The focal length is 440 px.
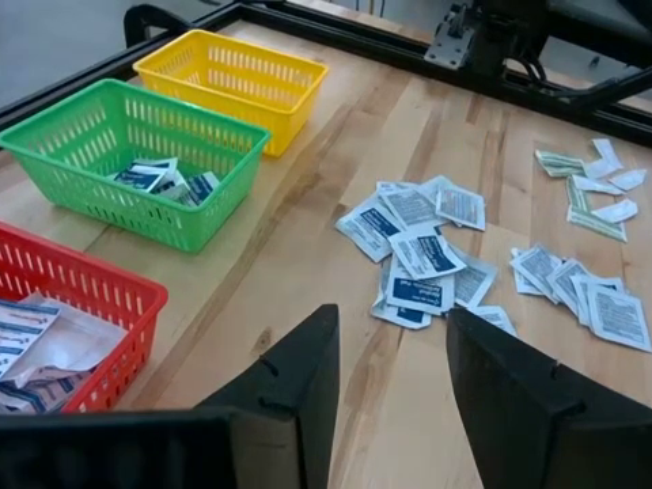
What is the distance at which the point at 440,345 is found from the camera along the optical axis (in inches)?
11.77

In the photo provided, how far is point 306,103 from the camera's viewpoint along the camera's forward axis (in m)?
0.426

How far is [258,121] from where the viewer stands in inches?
15.43

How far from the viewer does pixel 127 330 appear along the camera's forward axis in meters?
0.261

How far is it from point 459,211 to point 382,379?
0.195 m

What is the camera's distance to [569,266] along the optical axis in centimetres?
35.7

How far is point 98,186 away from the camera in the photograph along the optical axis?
0.989 feet

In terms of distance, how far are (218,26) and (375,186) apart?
0.365 meters

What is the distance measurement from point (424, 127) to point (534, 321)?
27.5 cm

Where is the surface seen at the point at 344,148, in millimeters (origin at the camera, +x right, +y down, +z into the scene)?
(20, -99, 457)

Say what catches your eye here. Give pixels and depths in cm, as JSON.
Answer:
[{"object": "pale green-beige strips", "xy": [584, 184], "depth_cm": 46.9}]

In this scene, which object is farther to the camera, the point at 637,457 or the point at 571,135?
the point at 571,135

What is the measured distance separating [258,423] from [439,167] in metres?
0.441

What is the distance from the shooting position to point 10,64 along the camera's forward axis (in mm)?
2151

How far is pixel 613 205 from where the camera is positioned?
44.8 cm

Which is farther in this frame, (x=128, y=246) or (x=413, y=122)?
(x=413, y=122)

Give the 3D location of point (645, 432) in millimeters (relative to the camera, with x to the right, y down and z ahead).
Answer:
(32, 19, 41)

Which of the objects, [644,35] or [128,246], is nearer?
[128,246]
